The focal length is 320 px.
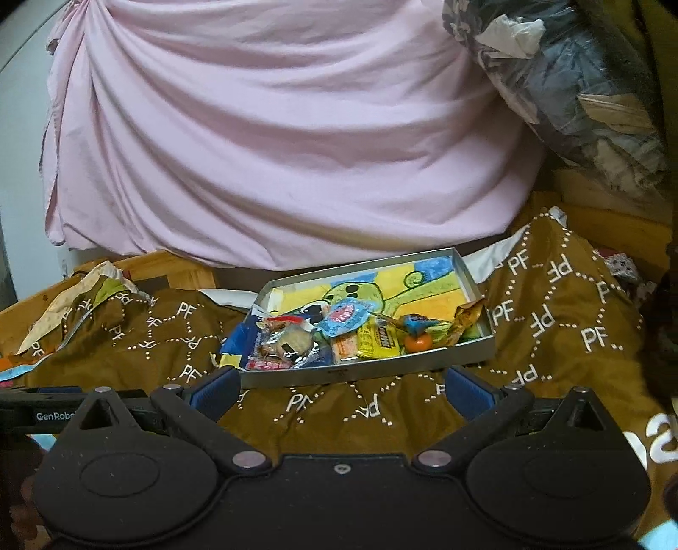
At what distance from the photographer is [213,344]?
470 mm

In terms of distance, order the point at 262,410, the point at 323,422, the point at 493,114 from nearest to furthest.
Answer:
the point at 323,422
the point at 262,410
the point at 493,114

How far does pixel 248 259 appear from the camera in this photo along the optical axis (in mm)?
572

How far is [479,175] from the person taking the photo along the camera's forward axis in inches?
20.03

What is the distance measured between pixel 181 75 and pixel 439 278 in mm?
646

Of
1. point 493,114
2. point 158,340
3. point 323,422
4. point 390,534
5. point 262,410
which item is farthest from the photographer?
point 493,114

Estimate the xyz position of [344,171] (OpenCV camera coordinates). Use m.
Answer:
(0.003, -0.221, 0.550)

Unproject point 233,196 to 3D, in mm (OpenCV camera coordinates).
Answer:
(-193, -170, 518)

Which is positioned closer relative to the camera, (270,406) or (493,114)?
(270,406)

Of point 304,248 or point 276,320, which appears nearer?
point 276,320

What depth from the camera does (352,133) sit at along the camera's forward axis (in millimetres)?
503

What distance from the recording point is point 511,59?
309 mm

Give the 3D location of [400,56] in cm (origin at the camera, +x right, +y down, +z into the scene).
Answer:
(11.1, -45.8, 48.2)

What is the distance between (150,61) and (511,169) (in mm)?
793

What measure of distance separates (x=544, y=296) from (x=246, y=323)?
42.0 centimetres

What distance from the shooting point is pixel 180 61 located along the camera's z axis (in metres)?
0.478

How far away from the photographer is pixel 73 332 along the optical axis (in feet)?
1.251

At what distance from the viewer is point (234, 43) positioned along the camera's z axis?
466 millimetres

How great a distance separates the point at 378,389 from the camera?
1.109ft

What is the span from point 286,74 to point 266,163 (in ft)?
0.634

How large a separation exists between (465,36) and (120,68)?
731mm

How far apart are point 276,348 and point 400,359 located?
0.165m

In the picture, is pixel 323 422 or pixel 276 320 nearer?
pixel 323 422
